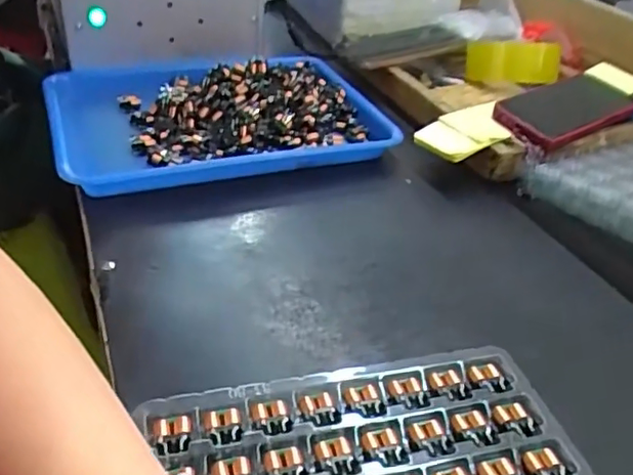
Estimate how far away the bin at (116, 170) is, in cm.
64.4
